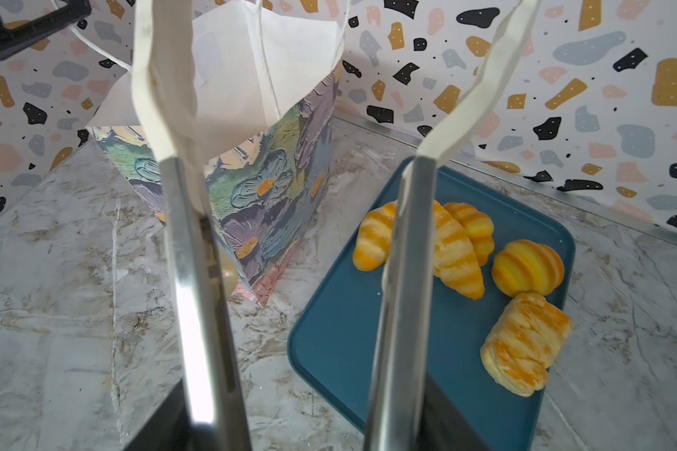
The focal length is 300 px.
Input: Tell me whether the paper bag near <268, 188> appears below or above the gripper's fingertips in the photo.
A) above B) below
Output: A)
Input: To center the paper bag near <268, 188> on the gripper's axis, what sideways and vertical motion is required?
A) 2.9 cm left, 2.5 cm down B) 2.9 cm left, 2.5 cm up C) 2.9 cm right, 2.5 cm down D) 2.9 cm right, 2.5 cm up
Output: A)
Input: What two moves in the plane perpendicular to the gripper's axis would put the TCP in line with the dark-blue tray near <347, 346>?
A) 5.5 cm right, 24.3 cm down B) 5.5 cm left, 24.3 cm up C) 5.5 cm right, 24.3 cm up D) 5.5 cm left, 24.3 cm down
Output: A)
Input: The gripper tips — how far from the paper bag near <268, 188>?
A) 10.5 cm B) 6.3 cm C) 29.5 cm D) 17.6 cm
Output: D)
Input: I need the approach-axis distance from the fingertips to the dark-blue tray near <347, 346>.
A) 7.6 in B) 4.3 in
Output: A)
